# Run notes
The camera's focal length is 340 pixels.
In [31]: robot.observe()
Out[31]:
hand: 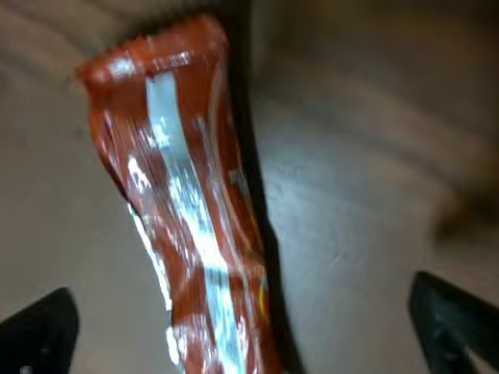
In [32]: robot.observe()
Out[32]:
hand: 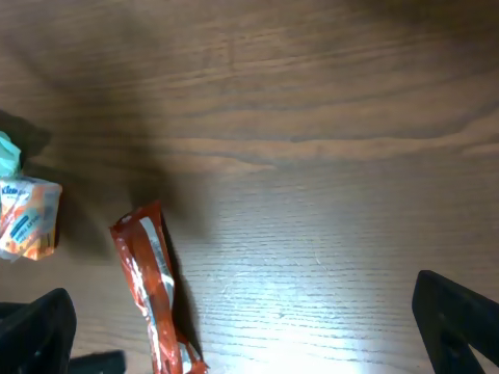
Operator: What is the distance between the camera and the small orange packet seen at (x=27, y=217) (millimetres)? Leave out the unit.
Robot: 302
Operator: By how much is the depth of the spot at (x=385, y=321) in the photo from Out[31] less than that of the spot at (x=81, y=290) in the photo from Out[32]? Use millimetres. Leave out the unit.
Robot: 207
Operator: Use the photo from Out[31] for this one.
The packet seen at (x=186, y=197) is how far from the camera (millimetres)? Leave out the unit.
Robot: 100
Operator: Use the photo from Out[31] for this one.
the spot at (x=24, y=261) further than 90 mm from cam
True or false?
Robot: True.
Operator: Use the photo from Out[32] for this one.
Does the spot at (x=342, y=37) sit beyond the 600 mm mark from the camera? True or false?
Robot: False.
